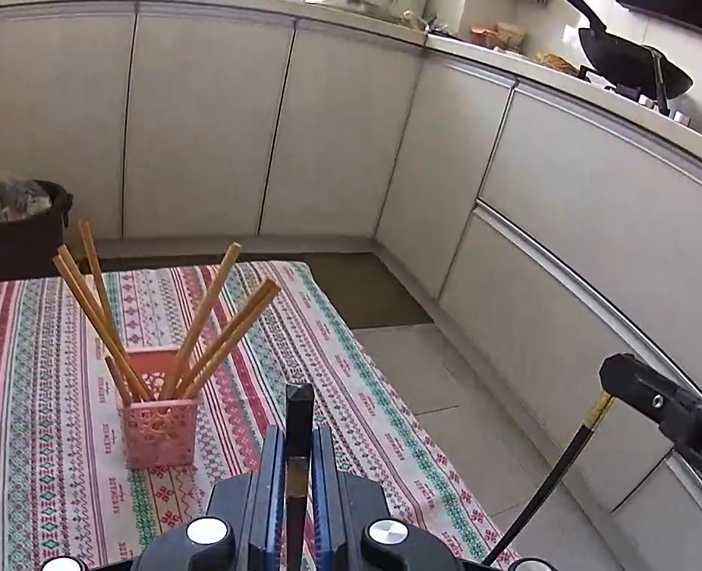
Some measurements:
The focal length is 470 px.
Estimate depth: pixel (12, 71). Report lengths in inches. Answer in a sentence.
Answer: Relative to the camera, pixel (12, 71) sits at a depth of 31.8 in.
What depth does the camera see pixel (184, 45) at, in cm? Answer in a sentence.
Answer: Pixel (184, 45) is at a depth of 98.4 cm.
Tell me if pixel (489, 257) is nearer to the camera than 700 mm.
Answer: no
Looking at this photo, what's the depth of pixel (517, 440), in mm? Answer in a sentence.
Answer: Pixel (517, 440) appears at a camera distance of 1038 mm.
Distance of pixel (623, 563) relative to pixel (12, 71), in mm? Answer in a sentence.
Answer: Pixel (12, 71) and pixel (623, 563) sit about 1750 mm from each other.
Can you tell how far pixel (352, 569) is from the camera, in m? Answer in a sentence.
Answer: Measured from the camera, pixel (352, 569) is 0.066 m away.
